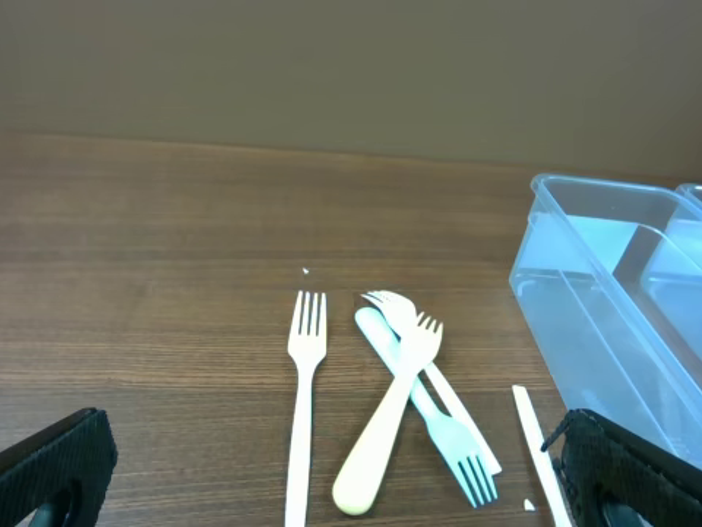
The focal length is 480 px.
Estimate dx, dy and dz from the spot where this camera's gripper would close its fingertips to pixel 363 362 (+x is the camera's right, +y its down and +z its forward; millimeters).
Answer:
(12, 35, 238)

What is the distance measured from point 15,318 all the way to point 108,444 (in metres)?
0.294

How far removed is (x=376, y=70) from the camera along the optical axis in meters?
0.570

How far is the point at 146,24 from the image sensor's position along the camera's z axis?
1.679 ft

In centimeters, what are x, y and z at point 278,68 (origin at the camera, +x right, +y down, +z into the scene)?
(-8.6, -23.0, 55.5)

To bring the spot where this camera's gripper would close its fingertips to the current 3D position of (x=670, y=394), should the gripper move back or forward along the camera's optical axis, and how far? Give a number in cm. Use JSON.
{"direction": "forward", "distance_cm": 13.0}

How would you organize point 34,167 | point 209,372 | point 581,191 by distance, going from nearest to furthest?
point 209,372 → point 581,191 → point 34,167

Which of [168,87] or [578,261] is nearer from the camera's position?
[578,261]

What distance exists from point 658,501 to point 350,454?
22.3 centimetres

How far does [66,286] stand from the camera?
0.356m

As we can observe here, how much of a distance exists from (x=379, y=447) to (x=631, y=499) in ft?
0.690

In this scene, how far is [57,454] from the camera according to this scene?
76mm

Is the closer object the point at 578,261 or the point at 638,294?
the point at 578,261

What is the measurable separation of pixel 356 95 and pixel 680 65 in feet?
1.358

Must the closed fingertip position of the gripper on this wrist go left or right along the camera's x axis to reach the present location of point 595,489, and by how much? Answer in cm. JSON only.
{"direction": "right", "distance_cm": 4.7}

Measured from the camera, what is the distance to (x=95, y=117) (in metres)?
0.566

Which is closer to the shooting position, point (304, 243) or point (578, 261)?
point (578, 261)

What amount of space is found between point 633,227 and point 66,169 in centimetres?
56.1

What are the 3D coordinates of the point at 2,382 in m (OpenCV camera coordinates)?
(-0.212, 0.072, 0.280)

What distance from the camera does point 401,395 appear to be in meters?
0.301

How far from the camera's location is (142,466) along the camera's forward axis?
0.251 m

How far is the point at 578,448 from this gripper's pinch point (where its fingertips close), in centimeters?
4.7

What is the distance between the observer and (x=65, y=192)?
0.462m

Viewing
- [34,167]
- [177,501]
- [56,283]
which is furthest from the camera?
[34,167]

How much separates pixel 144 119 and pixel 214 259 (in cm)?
27.7

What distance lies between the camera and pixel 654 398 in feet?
0.777

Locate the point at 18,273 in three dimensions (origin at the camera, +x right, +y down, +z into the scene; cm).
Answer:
(-26.0, 0.7, 36.1)
